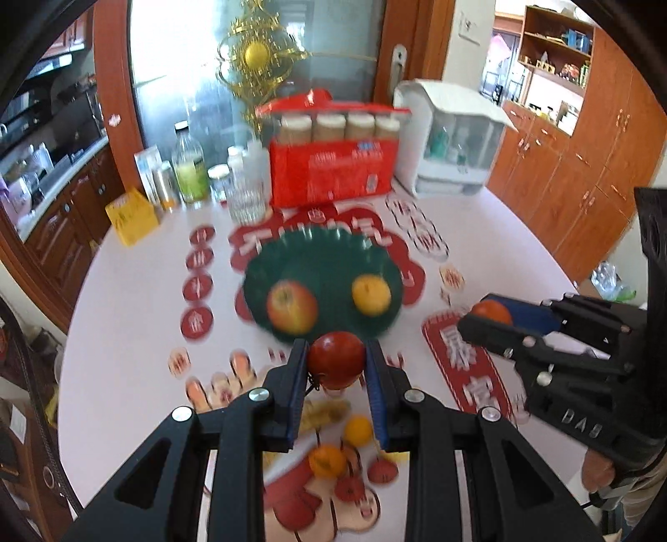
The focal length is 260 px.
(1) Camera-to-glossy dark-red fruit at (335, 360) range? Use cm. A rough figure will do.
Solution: About 11 cm
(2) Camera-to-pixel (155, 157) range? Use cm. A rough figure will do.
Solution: About 46 cm
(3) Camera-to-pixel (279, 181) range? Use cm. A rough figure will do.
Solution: About 46 cm
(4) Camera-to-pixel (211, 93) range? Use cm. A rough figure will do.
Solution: About 43 cm
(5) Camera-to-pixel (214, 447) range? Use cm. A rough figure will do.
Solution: About 6 cm
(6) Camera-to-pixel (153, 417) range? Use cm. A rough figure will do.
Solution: About 24 cm
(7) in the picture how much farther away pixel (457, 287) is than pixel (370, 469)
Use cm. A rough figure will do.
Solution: About 20 cm
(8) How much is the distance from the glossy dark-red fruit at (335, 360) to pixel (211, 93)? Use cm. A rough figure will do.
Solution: About 64 cm
